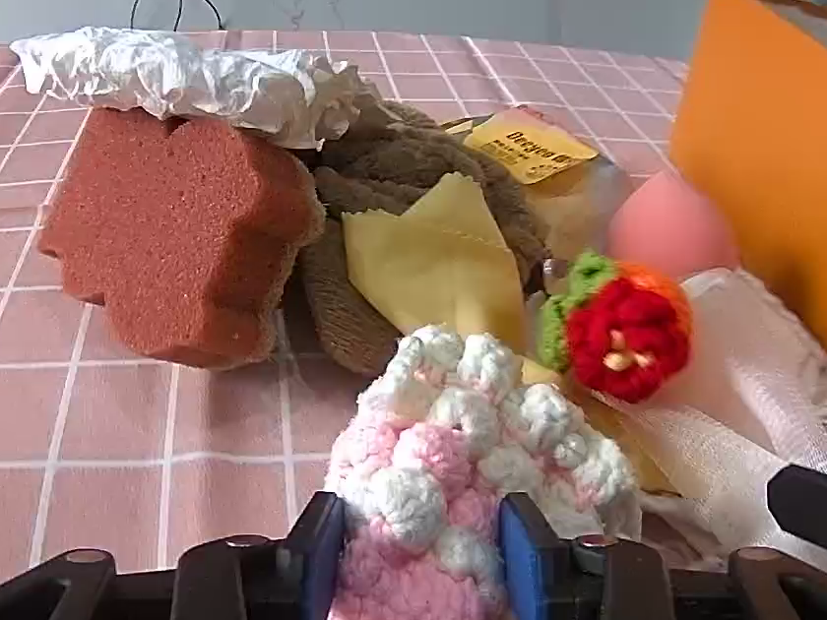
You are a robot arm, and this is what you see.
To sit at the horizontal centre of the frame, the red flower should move left.
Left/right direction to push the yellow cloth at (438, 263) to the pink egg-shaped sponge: right.
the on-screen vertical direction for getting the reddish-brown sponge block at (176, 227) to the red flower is down
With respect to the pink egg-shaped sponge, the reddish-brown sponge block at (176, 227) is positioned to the left in the frame.
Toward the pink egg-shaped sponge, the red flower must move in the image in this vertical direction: up.
